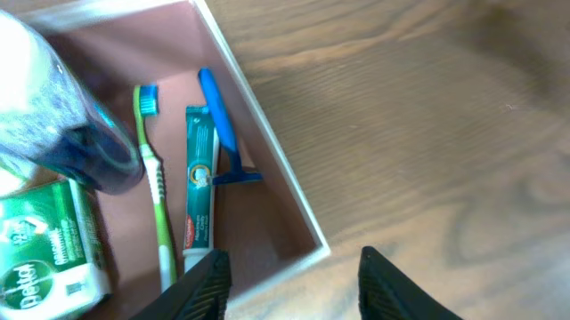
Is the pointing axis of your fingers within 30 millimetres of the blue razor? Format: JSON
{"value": false}
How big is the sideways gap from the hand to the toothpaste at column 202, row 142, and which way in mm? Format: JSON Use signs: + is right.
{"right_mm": -67}
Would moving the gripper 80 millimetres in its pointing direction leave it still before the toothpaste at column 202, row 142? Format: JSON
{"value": true}
